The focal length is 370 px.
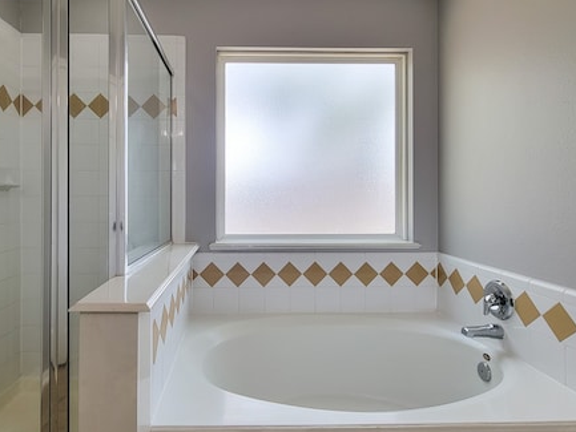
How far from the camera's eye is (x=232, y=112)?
195cm

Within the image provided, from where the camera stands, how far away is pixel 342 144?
2.03 m

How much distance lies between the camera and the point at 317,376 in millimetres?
1831

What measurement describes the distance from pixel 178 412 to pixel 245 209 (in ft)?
3.65

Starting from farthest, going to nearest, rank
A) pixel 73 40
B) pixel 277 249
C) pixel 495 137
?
pixel 277 249 > pixel 495 137 > pixel 73 40

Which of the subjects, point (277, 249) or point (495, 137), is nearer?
point (495, 137)

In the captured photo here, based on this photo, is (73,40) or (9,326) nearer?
(73,40)

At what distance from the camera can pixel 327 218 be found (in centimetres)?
206

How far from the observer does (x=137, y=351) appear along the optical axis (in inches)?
33.9

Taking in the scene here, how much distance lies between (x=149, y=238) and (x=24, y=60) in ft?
2.63

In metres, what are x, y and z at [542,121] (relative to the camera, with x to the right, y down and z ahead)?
(0.86, -0.33, 1.35)

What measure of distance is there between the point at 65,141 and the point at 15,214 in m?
0.48

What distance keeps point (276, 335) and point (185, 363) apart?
1.72 ft

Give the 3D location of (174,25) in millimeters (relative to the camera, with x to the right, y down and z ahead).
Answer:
(-584, -977, 1788)

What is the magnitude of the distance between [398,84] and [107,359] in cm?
189

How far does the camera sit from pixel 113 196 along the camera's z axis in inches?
44.6

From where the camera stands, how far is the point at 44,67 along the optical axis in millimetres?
1119

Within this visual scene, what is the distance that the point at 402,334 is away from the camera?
6.08 ft

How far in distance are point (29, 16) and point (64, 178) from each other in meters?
0.56

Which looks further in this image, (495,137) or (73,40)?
(495,137)

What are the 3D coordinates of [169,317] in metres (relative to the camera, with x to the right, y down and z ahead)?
(-0.42, 0.35, 1.30)

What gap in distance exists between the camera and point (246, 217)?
1995 millimetres

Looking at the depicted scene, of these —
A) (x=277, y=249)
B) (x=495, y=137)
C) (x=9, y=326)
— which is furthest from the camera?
(x=277, y=249)
